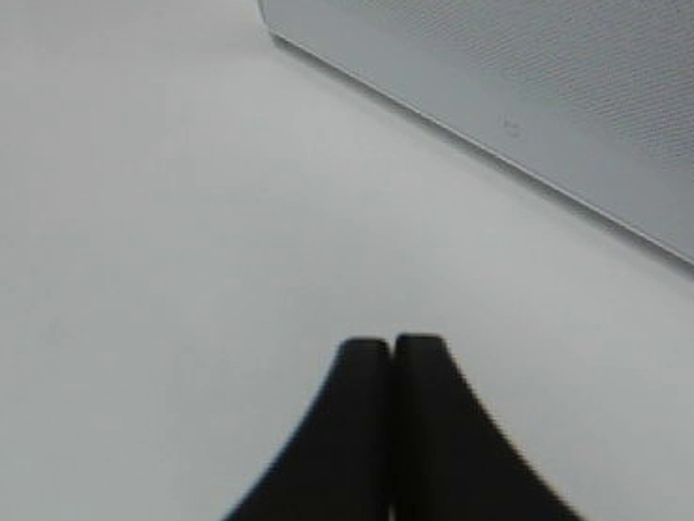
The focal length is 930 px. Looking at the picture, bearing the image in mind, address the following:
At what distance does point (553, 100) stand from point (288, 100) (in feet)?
0.563

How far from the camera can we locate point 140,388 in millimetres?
417

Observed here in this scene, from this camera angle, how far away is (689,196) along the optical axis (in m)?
0.371

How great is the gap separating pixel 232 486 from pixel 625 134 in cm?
21.2

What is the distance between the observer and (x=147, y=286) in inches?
17.62

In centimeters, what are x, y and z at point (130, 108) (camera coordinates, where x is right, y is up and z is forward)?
(-12.1, 8.6, 52.1)

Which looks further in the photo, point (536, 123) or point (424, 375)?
point (536, 123)

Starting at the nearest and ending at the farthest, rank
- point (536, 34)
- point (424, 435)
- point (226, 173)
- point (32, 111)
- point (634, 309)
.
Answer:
point (424, 435) < point (536, 34) < point (634, 309) < point (226, 173) < point (32, 111)

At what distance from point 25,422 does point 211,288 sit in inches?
3.77

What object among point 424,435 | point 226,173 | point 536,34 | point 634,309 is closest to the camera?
point 424,435

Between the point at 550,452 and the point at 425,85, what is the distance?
0.608 feet

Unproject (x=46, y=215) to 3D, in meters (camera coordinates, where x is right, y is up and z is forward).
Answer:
(-0.153, 0.024, 0.482)

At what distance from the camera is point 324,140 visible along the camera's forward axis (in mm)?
489

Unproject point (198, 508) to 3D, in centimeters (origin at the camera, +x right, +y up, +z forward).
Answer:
(-5.8, -9.7, 38.2)

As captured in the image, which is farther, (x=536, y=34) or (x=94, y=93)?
(x=94, y=93)

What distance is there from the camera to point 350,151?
19.01 inches

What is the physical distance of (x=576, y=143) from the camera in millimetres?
399

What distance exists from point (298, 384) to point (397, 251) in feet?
0.264

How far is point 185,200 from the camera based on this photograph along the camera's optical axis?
0.477 metres

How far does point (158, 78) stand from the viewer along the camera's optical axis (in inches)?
20.97

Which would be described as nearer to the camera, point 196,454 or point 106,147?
point 196,454

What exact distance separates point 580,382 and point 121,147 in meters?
0.270

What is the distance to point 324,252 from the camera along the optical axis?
44.7cm
